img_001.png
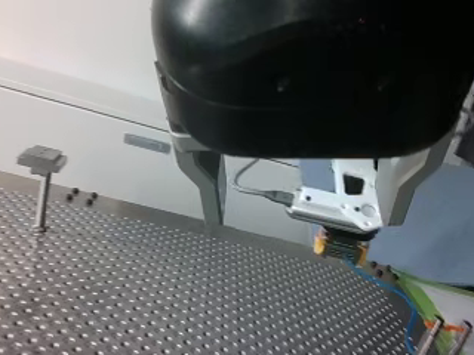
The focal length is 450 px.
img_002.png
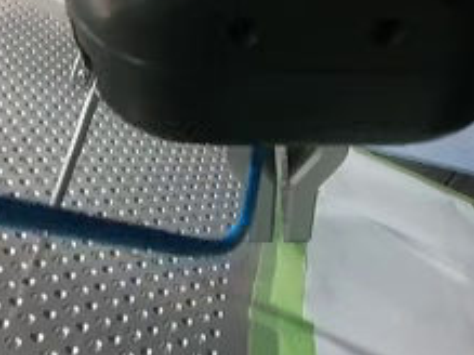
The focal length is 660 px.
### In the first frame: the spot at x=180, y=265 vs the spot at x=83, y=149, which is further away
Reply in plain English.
Given the spot at x=180, y=265 and the spot at x=83, y=149, the farther one from the lens is the spot at x=83, y=149.

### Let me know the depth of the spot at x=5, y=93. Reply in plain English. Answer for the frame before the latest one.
The depth of the spot at x=5, y=93 is 1.16 meters.

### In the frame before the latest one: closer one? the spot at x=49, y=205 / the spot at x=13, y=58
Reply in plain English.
From the camera's viewpoint, the closer of the spot at x=49, y=205 and the spot at x=13, y=58 is the spot at x=49, y=205.

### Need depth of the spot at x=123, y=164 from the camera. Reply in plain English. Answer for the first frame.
The spot at x=123, y=164 is at a depth of 1.22 meters.

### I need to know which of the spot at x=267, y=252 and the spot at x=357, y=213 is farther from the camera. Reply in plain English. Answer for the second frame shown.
Between the spot at x=357, y=213 and the spot at x=267, y=252, the one that lies farther from the camera is the spot at x=357, y=213.

